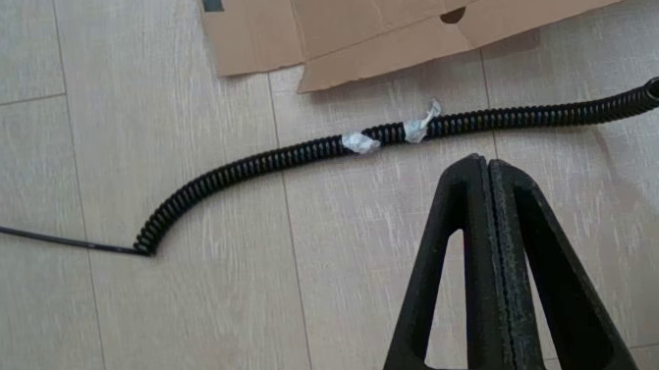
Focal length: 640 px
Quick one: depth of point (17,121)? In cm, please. roughly 72.5 cm
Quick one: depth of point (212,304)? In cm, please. roughly 67.3 cm
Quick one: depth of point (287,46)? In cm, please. roughly 65.8 cm
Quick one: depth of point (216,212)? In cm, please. roughly 67.3 cm
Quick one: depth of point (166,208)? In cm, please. roughly 67.4 cm
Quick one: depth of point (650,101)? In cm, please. roughly 47.7 cm
